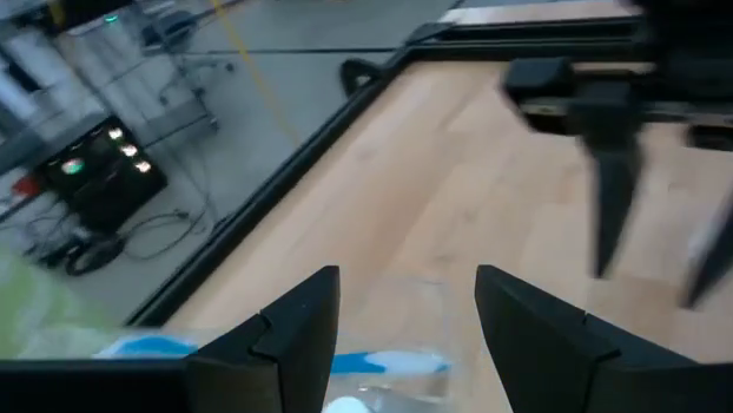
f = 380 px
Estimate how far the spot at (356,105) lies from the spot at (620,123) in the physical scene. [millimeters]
362 millimetres
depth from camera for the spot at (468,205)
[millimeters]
330 millimetres
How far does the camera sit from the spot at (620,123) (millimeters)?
163 millimetres
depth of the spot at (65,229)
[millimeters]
2206 millimetres
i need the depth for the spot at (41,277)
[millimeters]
191 millimetres
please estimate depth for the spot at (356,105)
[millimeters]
490 millimetres
